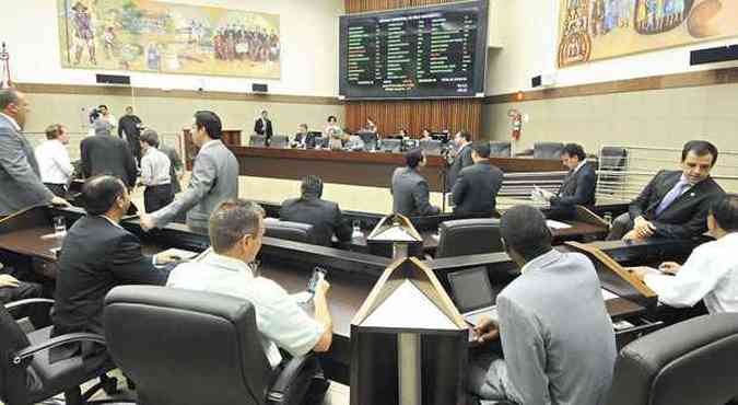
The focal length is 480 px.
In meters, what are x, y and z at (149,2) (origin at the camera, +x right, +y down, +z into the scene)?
(-5.07, -4.60, 11.08)

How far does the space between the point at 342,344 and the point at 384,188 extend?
7.34 metres

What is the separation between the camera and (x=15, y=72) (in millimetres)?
9703

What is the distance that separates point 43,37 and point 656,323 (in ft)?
39.2

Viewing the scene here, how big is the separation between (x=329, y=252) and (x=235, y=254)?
2.25 ft

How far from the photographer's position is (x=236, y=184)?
334 centimetres

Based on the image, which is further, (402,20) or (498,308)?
(402,20)

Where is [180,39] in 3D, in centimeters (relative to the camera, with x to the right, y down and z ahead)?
(-453, -391, 1155)

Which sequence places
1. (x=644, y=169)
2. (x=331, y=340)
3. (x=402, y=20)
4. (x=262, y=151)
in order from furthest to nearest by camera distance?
1. (x=402, y=20)
2. (x=262, y=151)
3. (x=644, y=169)
4. (x=331, y=340)

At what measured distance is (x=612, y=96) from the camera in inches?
320

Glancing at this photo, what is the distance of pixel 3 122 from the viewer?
10.8ft

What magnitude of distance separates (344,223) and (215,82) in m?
10.0

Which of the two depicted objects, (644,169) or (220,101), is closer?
(644,169)

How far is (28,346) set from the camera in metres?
1.80

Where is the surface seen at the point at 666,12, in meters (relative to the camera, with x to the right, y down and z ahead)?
(4.26, -2.72, 6.88)

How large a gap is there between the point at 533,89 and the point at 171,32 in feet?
27.8

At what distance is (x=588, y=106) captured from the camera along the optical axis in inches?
344

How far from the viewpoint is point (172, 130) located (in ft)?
38.7

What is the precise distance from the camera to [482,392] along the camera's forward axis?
1710 millimetres

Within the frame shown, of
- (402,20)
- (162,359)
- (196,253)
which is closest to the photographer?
(162,359)

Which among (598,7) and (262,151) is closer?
(598,7)

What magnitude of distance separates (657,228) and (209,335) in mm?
2951

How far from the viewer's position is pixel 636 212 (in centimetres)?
367
